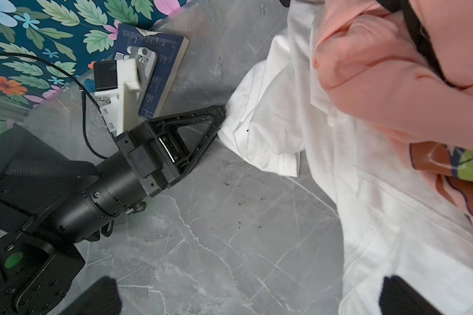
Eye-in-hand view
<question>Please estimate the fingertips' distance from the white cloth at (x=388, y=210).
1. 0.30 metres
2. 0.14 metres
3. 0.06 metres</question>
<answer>2</answer>
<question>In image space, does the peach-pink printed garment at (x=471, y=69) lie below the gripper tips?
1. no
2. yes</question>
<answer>1</answer>
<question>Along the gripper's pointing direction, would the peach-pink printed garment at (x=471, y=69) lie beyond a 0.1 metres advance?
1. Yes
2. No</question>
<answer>2</answer>
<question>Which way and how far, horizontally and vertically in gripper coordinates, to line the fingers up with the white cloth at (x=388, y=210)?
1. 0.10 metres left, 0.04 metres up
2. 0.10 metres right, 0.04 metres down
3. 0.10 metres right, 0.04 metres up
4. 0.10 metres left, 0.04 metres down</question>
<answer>2</answer>
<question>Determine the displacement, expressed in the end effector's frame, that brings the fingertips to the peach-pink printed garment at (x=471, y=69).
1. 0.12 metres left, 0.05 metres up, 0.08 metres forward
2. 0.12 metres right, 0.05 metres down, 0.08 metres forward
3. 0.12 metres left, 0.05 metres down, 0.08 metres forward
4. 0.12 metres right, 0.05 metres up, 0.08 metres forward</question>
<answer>4</answer>
